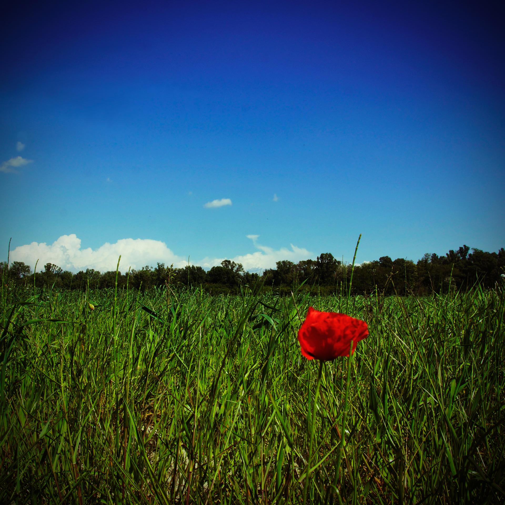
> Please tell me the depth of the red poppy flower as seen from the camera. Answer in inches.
13.2
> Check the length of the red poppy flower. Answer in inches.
2.7
